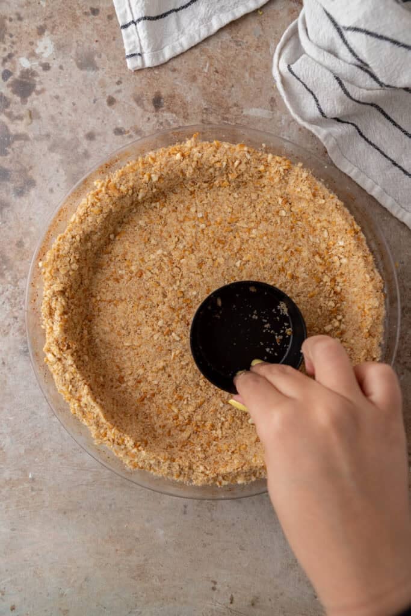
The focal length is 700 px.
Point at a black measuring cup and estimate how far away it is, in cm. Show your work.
Position in the image: (245, 331)
Endpoints: (191, 351), (299, 311)
Span in the image = √((299 - 191)² + (351 - 311)²) = 115 px
Real span ≈ 7.3 cm
Distance = focal length × real span / span in the image = 700 × 7.3 / 115 = 44.4 cm
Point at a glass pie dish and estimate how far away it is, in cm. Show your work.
Position in the image: (118, 161)
Endpoints: (53, 411), (330, 164)
Span in the image = √((330 - 53)² + (411 - 164)²) = 371 px
Real span ≈ 24.9 cm
Distance = focal length × real span / span in the image = 700 × 24.9 / 371 = 47.0 cm
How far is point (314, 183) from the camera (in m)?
0.451
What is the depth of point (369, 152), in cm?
47.1
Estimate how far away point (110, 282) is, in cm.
45.9
